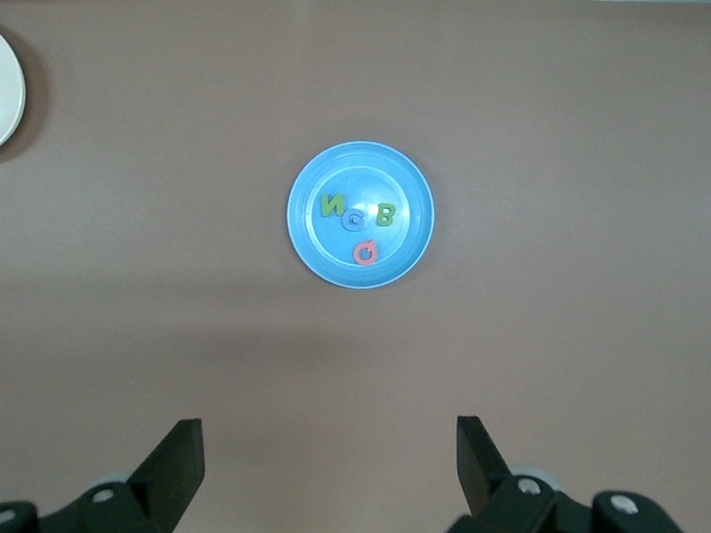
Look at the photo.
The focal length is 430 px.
[request] Give the depth of the blue plate relative to the camera. Answer in a sentence.
[reply] The depth is 59.4 centimetres.
[request] For a two-finger grasp, how wide is the blue plate? Tell me briefly.
[reply] Maybe 19.8 centimetres.
